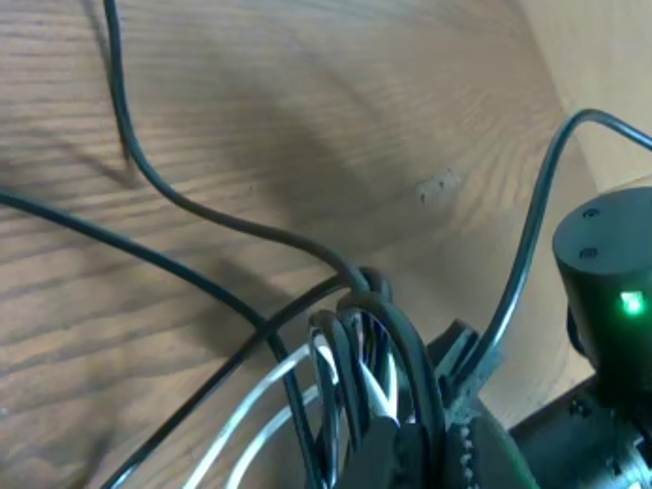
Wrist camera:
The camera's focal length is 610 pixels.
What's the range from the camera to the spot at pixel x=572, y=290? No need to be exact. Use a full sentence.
The scene depth at the spot at pixel x=572, y=290 is 0.21m.
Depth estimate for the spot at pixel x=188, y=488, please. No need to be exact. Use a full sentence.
From the lens, the spot at pixel x=188, y=488 is about 0.25m away.
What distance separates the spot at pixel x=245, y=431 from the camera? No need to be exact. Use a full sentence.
The distance from the camera to the spot at pixel x=245, y=431 comes out to 0.28m.
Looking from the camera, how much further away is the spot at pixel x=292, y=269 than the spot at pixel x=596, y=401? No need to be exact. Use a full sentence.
Behind the spot at pixel x=596, y=401, at a greater camera distance, sits the spot at pixel x=292, y=269, by 0.10m.
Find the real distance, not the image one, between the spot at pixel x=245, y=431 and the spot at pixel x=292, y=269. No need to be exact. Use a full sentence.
The distance from the spot at pixel x=245, y=431 to the spot at pixel x=292, y=269 is 0.09m.
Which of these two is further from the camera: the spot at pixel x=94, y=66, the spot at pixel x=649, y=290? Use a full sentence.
Between the spot at pixel x=649, y=290 and the spot at pixel x=94, y=66, the one that lies farther from the camera is the spot at pixel x=94, y=66.
